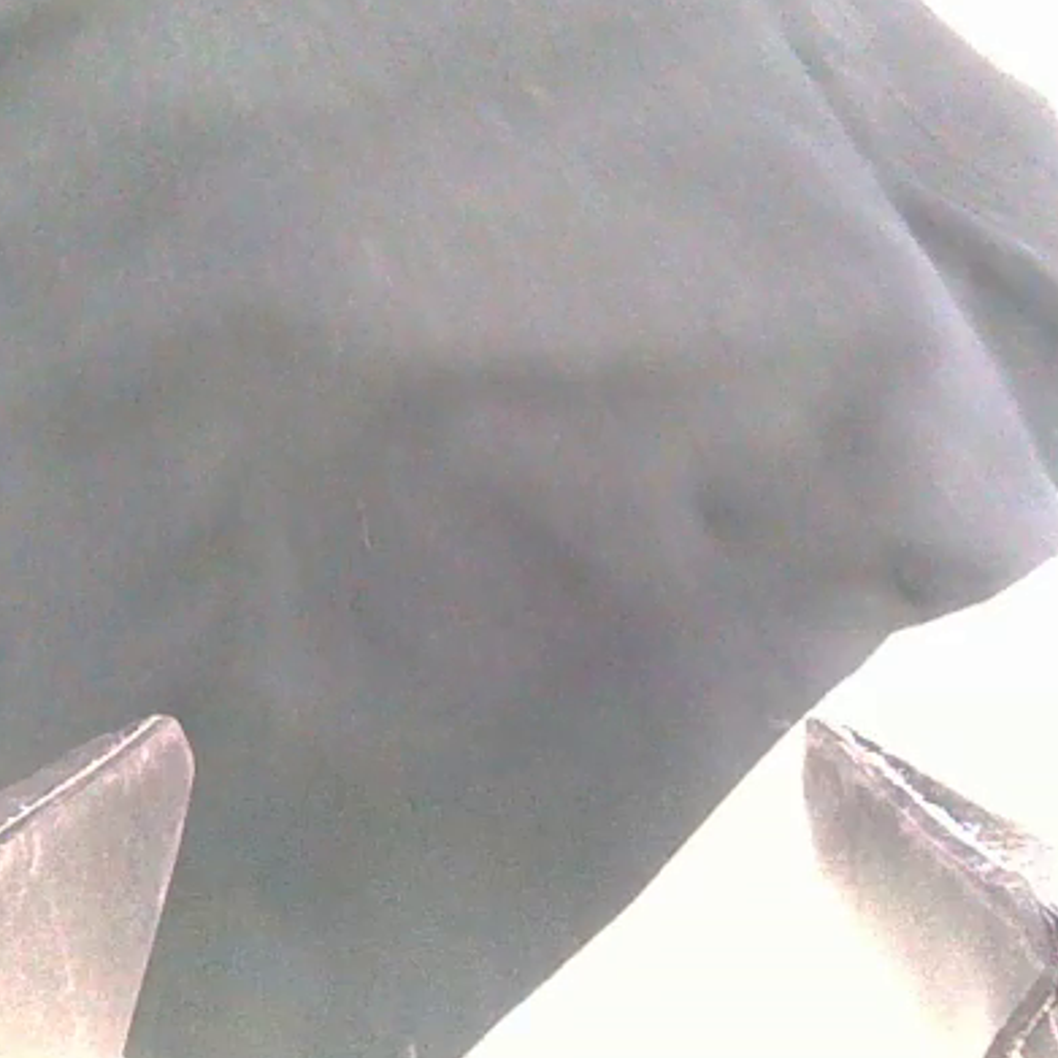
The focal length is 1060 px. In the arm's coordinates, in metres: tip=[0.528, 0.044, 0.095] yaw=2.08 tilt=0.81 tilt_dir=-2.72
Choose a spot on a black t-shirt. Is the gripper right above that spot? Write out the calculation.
Black t-shirt: pixel (442, 355)
Spot straight below the gripper: (471, 677)
Error right in the image: about -0.007 m
Error up in the image: about 0.062 m
Image right, in the arm's axes = (cos(yaw), sin(yaw)) = (cos(2.08), sin(2.08)) = (-0.487, 0.873)
Image up, in the arm's axes = (-sin(yaw), cos(yaw)) = (-0.873, -0.487)
Move = error right * image right + error up * image up = -0.007 * (-0.487, 0.873) + 0.062 * (-0.873, -0.487) = (-0.051, -0.036) m
New position = tip + move = (0.528, 0.044) + (-0.051, -0.036) = (0.477, 0.008) m
Distance to move = sqrt((-0.051)^2 + (-0.036)^2) = 0.062 m
Lined up (within 0.02 m)? 0.062 >= 0.02, so no
